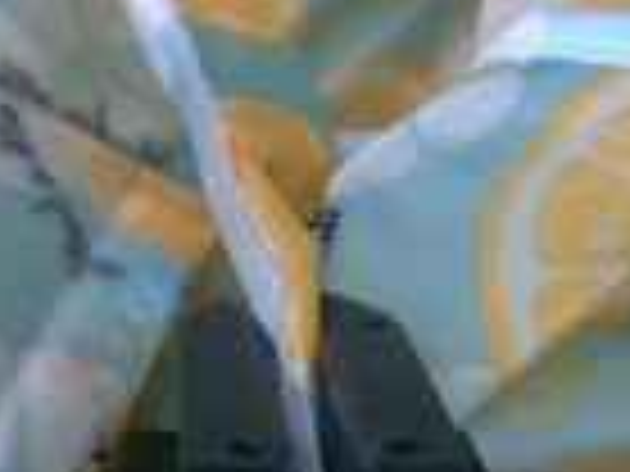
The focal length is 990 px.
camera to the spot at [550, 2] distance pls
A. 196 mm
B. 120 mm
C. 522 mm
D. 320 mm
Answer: B.
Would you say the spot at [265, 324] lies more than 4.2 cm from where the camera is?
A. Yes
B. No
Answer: A.
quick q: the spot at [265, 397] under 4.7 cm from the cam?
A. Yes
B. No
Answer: B.
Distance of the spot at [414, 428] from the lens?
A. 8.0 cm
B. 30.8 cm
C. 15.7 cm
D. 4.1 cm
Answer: A.
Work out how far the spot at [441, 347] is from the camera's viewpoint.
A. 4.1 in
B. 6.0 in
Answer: A.
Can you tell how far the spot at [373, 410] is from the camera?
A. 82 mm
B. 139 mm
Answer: A.
